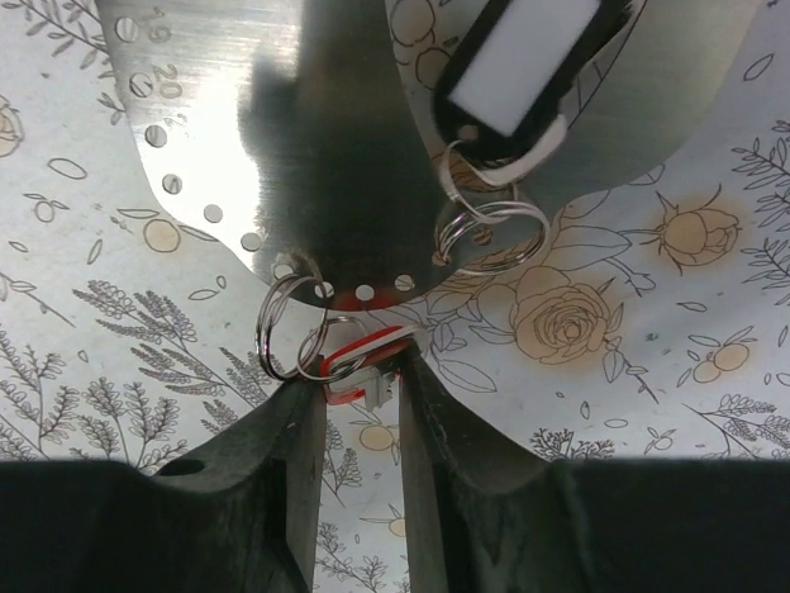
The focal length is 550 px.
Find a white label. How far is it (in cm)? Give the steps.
Position in the image: (551, 10)
Edge pixels: (494, 27), (556, 69)
Size in pixels = √((556 - 494)² + (69 - 27)²) = 75 px
True size ≈ 1.4 cm
Distance = focal length · true size / size in pixels = 550 · 1.4 / 75 = 10.3 cm
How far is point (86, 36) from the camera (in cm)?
11.1
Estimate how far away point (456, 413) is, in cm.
9.8
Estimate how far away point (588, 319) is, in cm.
14.9
